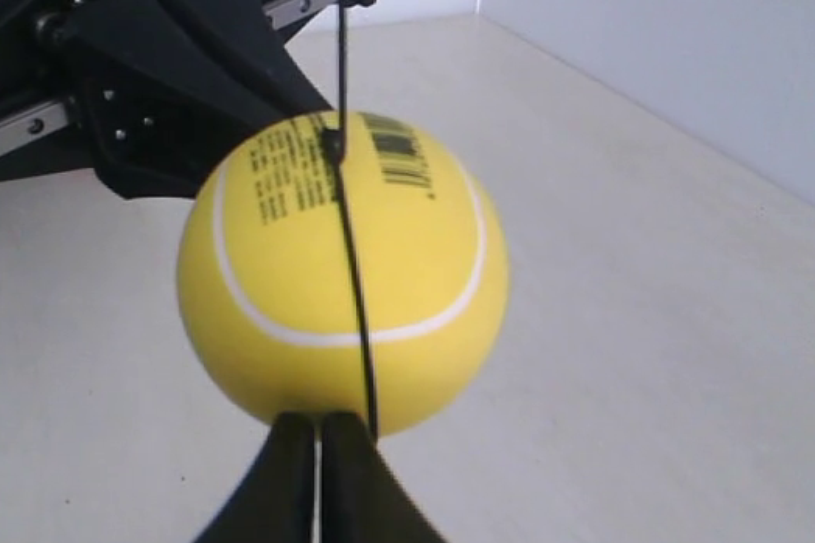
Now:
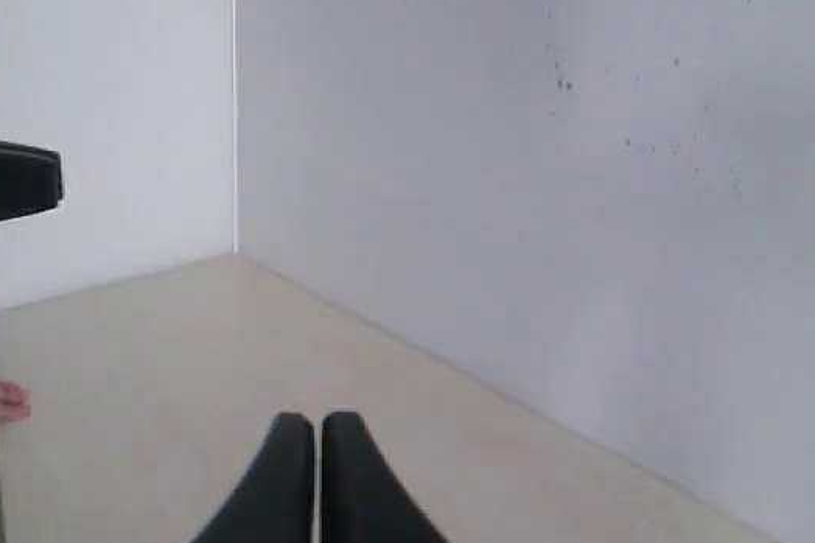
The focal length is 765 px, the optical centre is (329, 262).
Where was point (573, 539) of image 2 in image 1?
out of view
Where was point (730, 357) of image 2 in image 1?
out of view
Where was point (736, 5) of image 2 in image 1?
out of view
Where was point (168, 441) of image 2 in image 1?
hidden
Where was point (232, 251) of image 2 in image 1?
[474, 10]
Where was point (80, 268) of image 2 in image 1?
hidden
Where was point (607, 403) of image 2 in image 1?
out of view
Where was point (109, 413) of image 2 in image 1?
hidden
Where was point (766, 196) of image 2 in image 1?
out of view
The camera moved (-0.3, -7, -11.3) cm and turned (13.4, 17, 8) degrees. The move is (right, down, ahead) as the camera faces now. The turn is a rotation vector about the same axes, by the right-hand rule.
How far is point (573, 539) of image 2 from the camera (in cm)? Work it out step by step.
In image 1: out of view, so can't triangulate
Estimated depth ≈ 60.5 cm
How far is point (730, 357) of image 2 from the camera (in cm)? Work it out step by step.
In image 1: out of view, so can't triangulate
Estimated depth ≈ 63.0 cm
